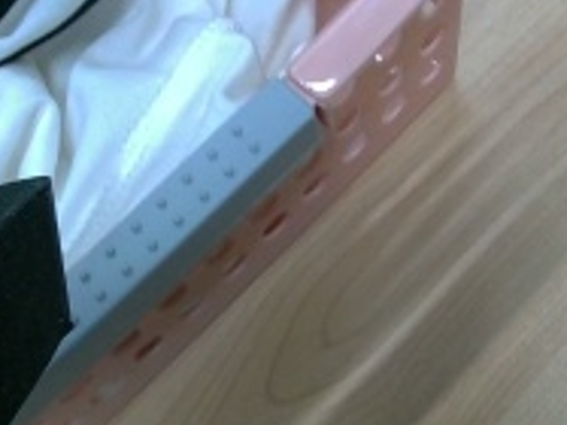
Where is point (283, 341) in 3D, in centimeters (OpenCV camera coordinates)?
(0.0, 3.6, 18.7)

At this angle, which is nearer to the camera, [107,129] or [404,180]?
[107,129]

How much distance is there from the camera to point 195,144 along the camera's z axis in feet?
0.460

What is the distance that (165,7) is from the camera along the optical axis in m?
0.172

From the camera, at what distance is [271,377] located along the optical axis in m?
0.184

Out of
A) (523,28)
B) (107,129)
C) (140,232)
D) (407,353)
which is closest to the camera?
(140,232)

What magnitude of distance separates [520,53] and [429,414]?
110 millimetres

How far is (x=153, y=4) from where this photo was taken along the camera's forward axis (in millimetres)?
171

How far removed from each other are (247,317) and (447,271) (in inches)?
2.30

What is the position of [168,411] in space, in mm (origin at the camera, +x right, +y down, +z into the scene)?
(-32, 56, 188)

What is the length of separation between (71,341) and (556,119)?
14.7 centimetres

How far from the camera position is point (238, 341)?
0.190 m

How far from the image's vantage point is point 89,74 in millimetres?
157

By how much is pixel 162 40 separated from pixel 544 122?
110 mm

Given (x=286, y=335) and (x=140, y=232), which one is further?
(x=286, y=335)

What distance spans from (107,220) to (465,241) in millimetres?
99

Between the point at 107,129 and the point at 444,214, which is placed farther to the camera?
the point at 444,214

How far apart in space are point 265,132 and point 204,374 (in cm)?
9.8

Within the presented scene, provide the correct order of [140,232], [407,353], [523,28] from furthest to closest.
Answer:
[523,28] → [407,353] → [140,232]

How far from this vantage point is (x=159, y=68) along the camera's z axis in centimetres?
15.7

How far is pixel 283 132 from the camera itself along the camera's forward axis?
114 millimetres

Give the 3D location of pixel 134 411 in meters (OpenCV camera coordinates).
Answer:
(-0.042, 0.057, 0.190)

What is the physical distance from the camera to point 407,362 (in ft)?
0.580
